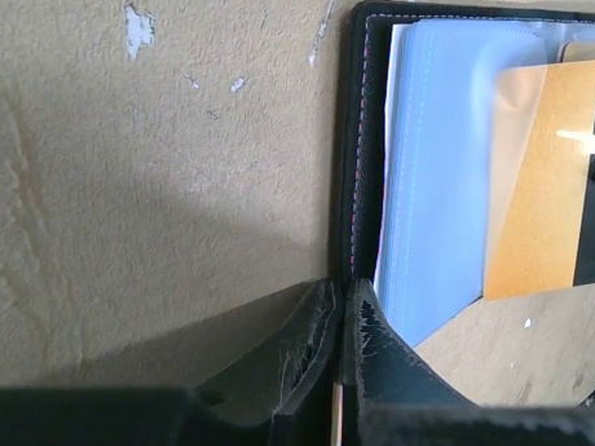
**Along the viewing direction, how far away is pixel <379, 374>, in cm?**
about 8.3 centimeters

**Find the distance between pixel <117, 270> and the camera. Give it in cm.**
about 11.6 centimeters

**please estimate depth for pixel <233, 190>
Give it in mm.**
about 126 millimeters

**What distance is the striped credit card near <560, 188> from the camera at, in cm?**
about 17.5 centimeters

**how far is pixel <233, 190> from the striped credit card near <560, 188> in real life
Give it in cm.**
about 11.3 centimeters

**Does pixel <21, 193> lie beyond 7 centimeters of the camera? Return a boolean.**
true

